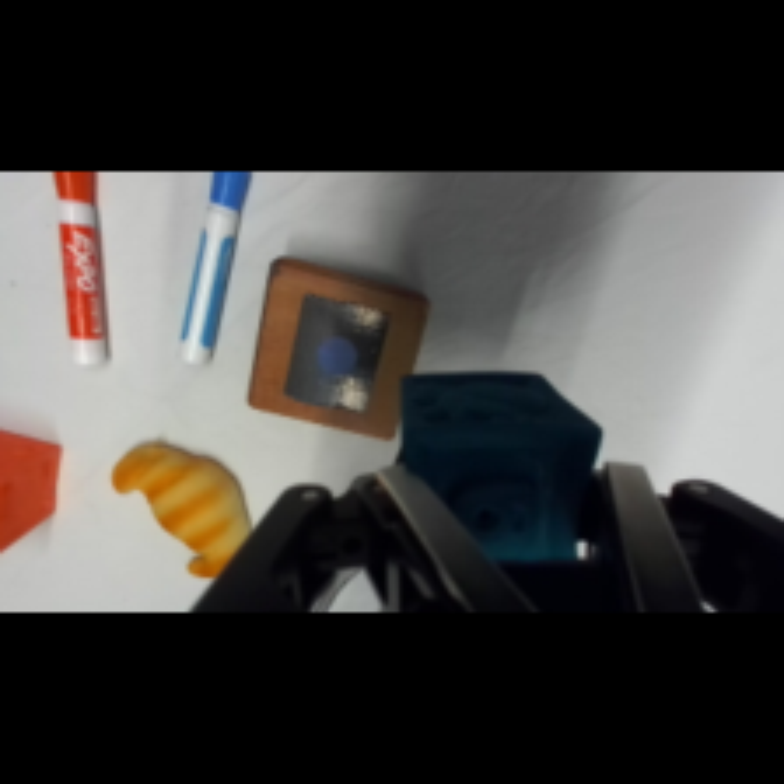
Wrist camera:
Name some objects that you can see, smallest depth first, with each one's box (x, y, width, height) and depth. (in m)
1. brown wooden square box: [248, 259, 182, 179], 0.229 m
2. blue marker: [182, 172, 70, 192], 0.239 m
3. red marker: [56, 172, 52, 196], 0.240 m
4. red block: [0, 430, 63, 123], 0.271 m
5. toy croissant: [112, 444, 140, 134], 0.283 m

